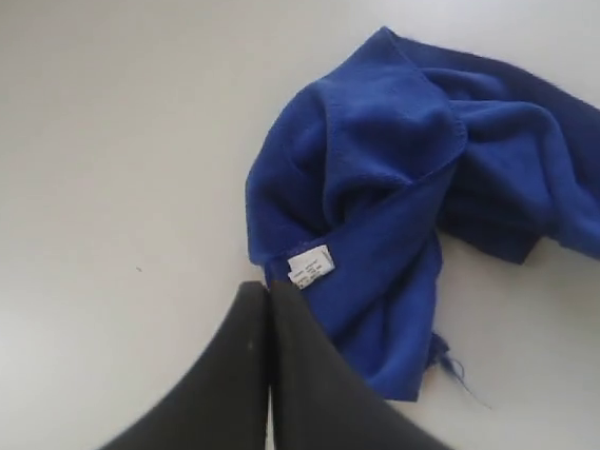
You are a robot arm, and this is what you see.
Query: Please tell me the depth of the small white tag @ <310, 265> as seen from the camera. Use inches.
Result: About 13 inches.
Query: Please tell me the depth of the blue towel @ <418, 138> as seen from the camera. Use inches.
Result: About 13 inches.
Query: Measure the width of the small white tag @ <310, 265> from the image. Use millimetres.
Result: I'd say 17 millimetres.
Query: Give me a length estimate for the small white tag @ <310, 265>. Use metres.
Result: Around 0.03 metres long.
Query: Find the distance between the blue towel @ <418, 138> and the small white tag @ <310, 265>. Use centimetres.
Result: Looks like 10 centimetres.
